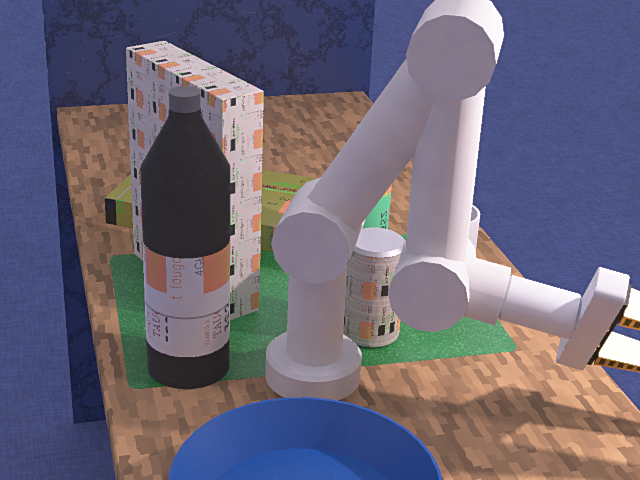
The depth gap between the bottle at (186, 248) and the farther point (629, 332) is 1457 mm.
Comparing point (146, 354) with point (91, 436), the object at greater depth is point (91, 436).
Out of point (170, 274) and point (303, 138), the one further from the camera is point (303, 138).
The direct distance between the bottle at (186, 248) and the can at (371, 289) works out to 226 mm.
